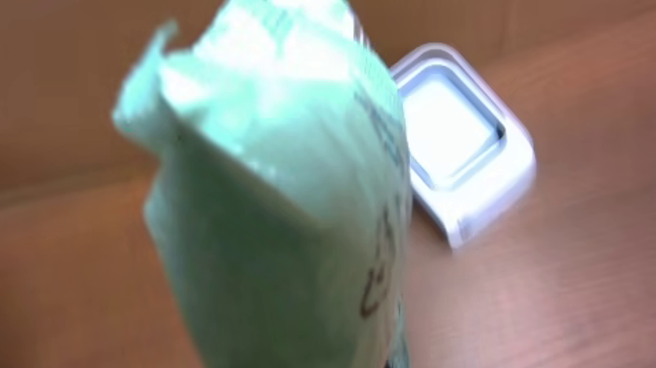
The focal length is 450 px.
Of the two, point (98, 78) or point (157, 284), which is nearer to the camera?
point (98, 78)

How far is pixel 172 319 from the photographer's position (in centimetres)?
39.3

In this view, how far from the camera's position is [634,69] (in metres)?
0.407

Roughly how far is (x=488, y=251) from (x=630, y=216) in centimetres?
11.0

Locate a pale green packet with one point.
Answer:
(286,203)

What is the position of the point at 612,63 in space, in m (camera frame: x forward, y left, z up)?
(0.413, -0.253, 0.107)

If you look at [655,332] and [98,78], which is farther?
[98,78]

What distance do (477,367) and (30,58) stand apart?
41.6cm

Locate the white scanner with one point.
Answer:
(464, 148)

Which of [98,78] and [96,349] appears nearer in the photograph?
[98,78]

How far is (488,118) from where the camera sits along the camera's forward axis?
33.6 centimetres

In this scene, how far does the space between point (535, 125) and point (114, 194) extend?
1.365 ft

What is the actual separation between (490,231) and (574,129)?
4.62 inches

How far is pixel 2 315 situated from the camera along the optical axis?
427 millimetres

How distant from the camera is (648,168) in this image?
14.64 inches

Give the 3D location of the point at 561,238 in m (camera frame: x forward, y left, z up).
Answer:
(0.362, -0.184, -0.043)

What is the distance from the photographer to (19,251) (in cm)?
45.4

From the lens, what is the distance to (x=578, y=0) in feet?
1.364

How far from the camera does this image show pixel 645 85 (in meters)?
0.399
